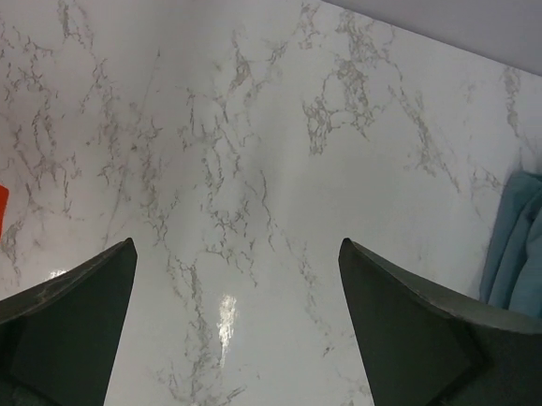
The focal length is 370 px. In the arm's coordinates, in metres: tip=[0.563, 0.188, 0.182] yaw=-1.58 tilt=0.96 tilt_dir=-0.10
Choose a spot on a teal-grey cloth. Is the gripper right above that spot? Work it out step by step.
Teal-grey cloth: at (511, 278)
Going straight down, the gripper lands at: (212, 241)
Error right in the image ≈ 0.254 m
Error up in the image ≈ -0.033 m
Image right, in the arm's axes = (cos(yaw), sin(yaw)) = (cos(-1.58), sin(-1.58)) = (-0.009, -1.000)
Image up, in the arm's axes = (-sin(yaw), cos(yaw)) = (1.000, -0.009)
Move = error right · image right + error up · image up = 0.254 · (-0.009, -1.000) + (-0.033) · (1.000, -0.009) = (-0.035, -0.254) m
Goal = tip + move = (0.563, 0.188) + (-0.035, -0.254) = (0.528, -0.066) m
Length of the move = √((-0.035)² + (-0.254)²) = 0.256 m
Lined up (within 0.02 m)? 0.256 ≥ 0.02, so no
